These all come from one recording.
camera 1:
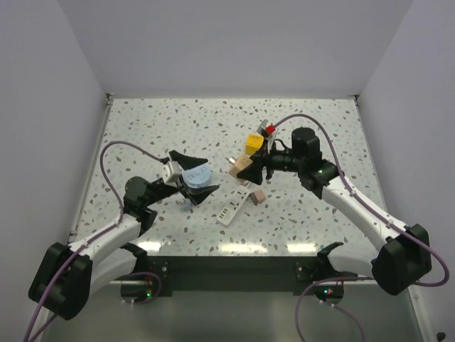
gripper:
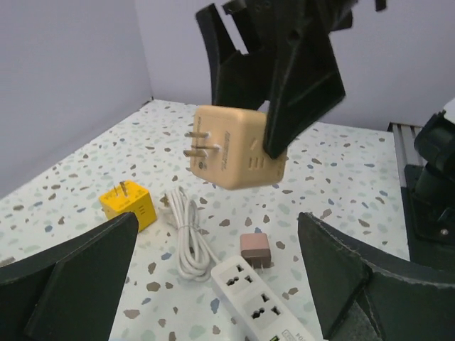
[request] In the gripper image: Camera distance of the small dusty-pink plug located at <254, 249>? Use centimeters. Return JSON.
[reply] {"answer_cm": 38.4}
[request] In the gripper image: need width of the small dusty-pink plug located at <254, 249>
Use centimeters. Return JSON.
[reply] {"answer_cm": 4.1}
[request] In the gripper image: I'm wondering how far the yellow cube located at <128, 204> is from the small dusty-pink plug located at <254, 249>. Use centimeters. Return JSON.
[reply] {"answer_cm": 19.8}
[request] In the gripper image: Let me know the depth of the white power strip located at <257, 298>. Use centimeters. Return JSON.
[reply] {"answer_cm": 32.3}
